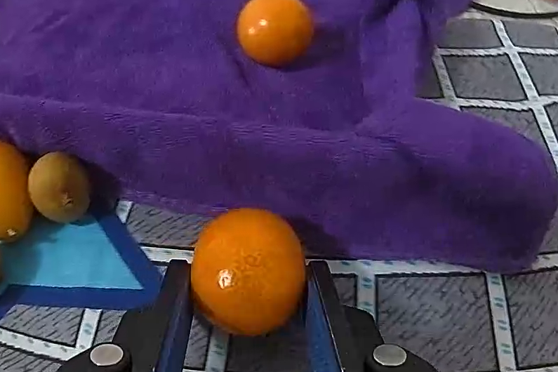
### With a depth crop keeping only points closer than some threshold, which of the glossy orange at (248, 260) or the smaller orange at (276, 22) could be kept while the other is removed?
the glossy orange

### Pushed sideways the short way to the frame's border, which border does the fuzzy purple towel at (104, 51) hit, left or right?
left

